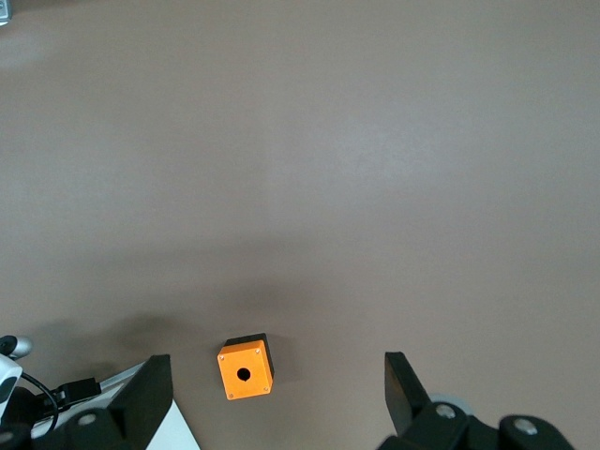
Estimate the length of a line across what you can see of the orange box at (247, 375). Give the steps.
Real size ≈ 9.7 cm
Edge pixels: (240, 337), (251, 396)
Size in pixels = √((251 − 240)² + (396 − 337)²) = 60 px
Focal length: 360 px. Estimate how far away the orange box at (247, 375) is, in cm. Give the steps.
Depth = focal length × real size / size in pixels = 360 × 9.7 / 60 = 58.2 cm
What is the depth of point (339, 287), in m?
0.620
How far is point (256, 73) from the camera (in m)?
0.587
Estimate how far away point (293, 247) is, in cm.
61.6
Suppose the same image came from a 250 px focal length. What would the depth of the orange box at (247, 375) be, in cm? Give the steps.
Depth = focal length × real size / size in pixels = 250 × 9.7 / 60 = 40.4 cm
